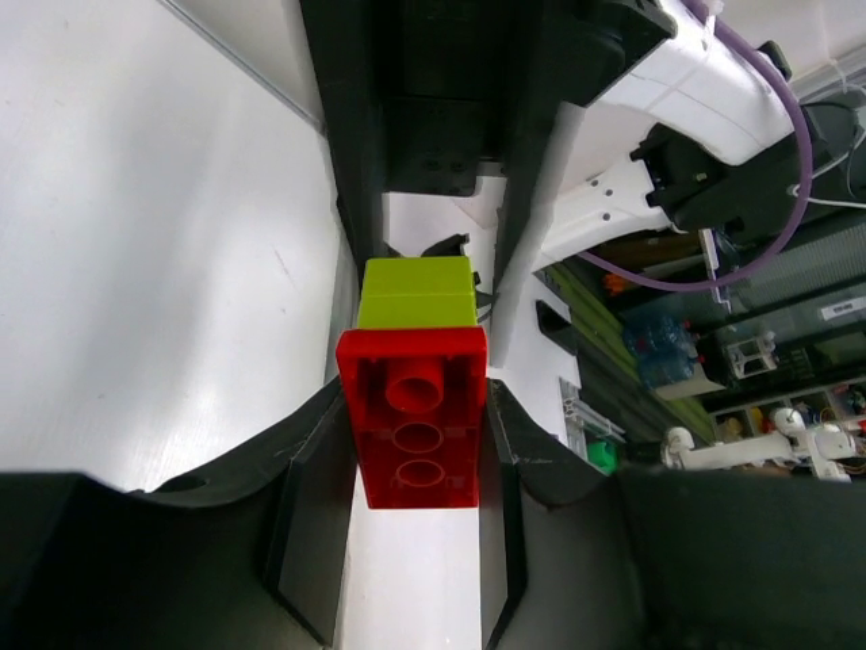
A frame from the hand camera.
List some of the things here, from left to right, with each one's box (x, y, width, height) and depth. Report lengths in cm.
1. clear plastic bottle: [622, 316, 71, 43]; 436.3 cm
2. clear plastic bottle: [637, 348, 59, 42]; 436.7 cm

